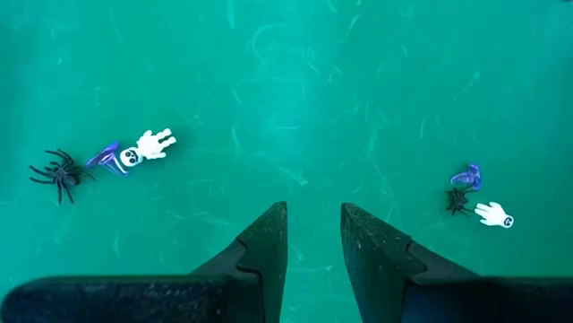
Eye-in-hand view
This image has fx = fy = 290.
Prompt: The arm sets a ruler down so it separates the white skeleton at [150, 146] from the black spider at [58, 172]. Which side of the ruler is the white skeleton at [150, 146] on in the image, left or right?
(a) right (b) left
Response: (a)

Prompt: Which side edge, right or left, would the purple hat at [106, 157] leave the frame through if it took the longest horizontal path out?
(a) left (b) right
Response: (b)

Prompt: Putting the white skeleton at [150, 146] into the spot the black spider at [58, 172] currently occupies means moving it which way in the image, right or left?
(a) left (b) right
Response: (a)

